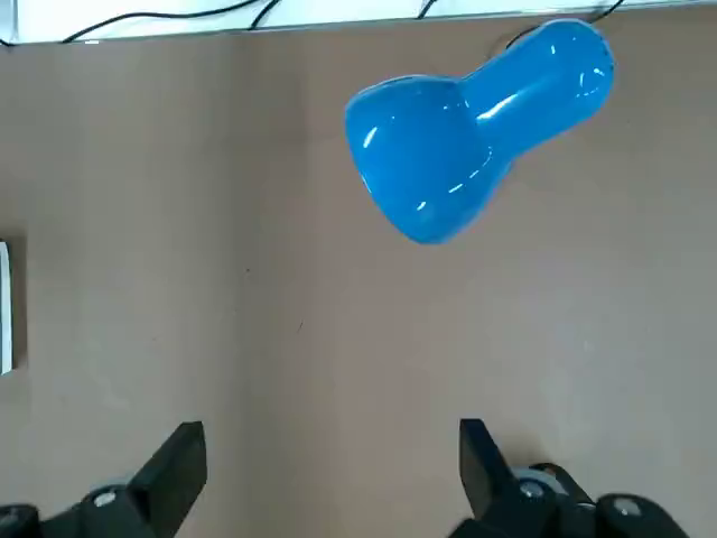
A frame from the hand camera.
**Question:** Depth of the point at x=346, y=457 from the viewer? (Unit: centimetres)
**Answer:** 56.1 cm

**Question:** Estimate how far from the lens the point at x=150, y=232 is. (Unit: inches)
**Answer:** 21.8 in

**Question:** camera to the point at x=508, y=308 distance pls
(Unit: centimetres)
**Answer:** 55.0 cm

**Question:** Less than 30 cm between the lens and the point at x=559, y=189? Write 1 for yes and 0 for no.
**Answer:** 0

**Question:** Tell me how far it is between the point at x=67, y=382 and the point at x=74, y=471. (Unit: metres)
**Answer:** 0.118 m

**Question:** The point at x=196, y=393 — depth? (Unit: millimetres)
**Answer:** 561 mm

